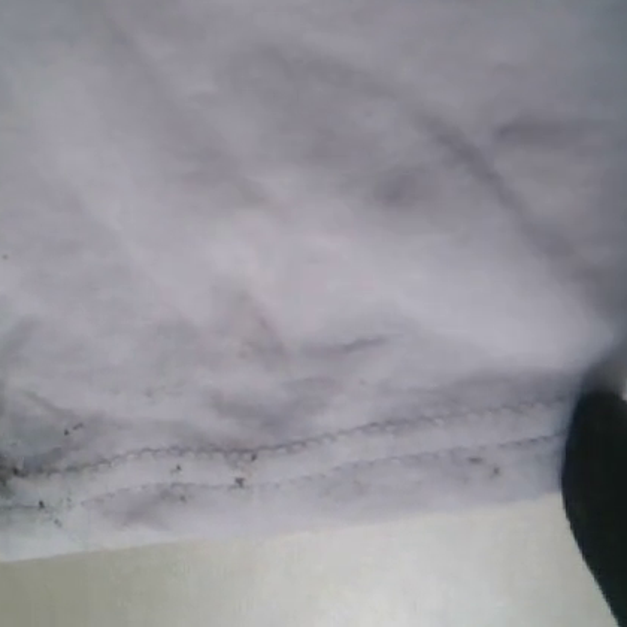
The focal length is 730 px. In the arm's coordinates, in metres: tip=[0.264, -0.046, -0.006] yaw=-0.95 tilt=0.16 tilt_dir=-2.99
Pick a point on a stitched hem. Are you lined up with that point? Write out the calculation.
Stitched hem: pixel (279, 465)
Going straight down, the gripper lands at: (274, 416)
Offset right in the image ≈ 0.000 m
Offset up in the image ≈ -0.010 m
Image right, in the arm's axes = (cos(yaw), sin(yaw)) = (cos(-0.95), sin(-0.95)) = (0.582, -0.813)
Image up, in the arm's axes = (-sin(yaw), cos(yaw)) = (0.813, 0.582)
Move = offset right · image right + offset up · image up = 0.000 · (0.582, -0.813) + (-0.010) · (0.813, 0.582) = (-0.008, -0.006) m
Target = tip + move = (0.264, -0.046) + (-0.008, -0.006) = (0.256, -0.052) m
Distance to move = √((-0.008)² + (-0.006)²) = 0.010 m
Lined up (within 0.02 m)? 0.010 < 0.02, so yes
